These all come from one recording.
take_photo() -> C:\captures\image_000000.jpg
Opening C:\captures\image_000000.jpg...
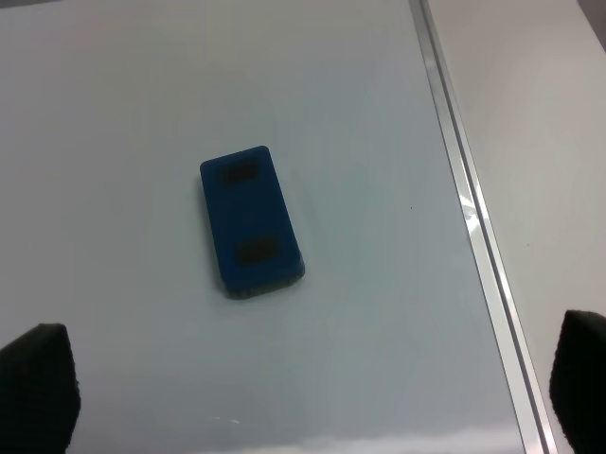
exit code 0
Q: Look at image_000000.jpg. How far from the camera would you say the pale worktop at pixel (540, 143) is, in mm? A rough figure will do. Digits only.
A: 442
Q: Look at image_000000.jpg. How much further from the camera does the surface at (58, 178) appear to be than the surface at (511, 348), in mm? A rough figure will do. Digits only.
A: 127
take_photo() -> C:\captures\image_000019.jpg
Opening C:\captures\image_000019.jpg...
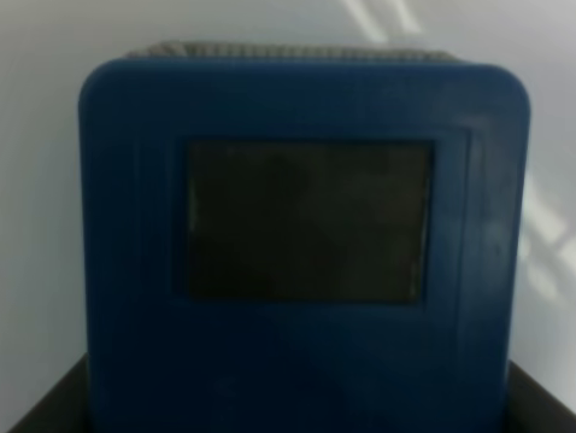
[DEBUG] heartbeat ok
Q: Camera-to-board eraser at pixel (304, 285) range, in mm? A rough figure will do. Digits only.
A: 92
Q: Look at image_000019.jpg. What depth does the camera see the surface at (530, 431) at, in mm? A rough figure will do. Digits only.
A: 92
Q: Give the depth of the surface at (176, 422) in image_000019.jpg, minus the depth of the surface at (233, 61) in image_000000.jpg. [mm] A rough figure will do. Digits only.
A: -440
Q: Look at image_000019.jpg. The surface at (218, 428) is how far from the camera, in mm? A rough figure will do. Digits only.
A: 95
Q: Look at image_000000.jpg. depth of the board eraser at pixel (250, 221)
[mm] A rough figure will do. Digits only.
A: 401
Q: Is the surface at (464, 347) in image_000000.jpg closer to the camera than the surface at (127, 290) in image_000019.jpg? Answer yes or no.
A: no
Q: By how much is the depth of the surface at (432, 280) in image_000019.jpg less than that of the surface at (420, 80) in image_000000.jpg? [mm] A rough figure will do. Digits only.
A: 401
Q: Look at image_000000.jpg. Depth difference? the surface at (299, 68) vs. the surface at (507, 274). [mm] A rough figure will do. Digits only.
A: 141
